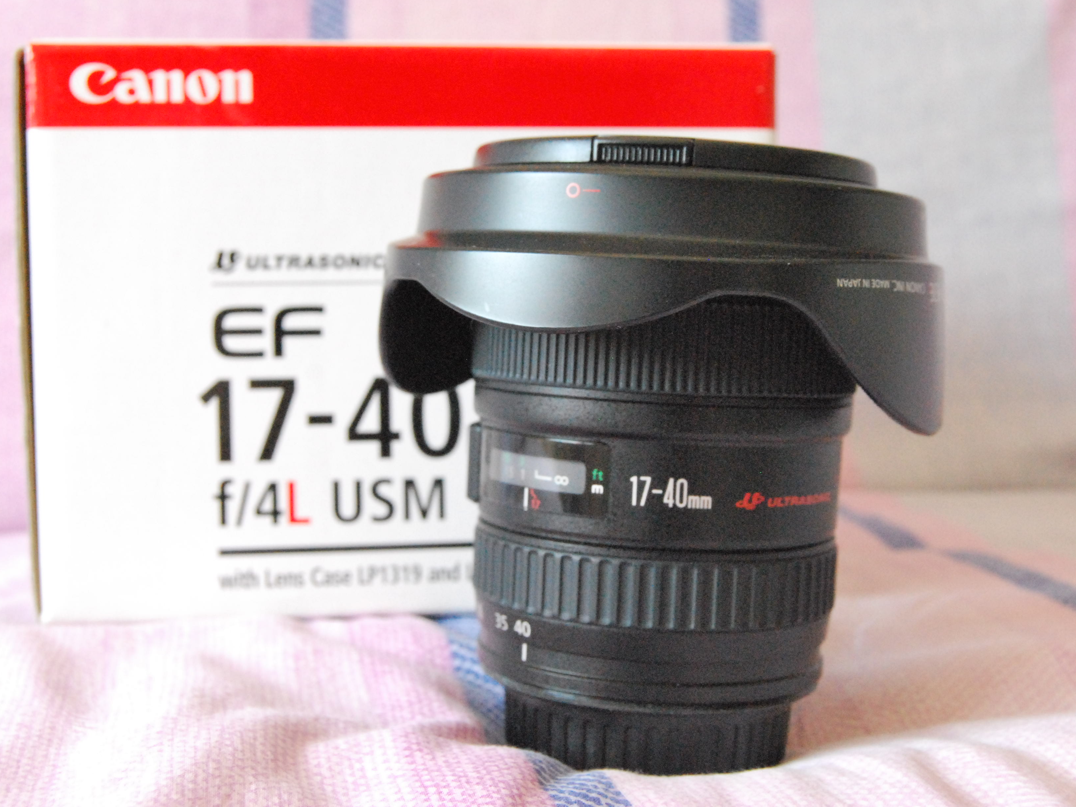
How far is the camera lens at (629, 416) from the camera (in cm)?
33.8
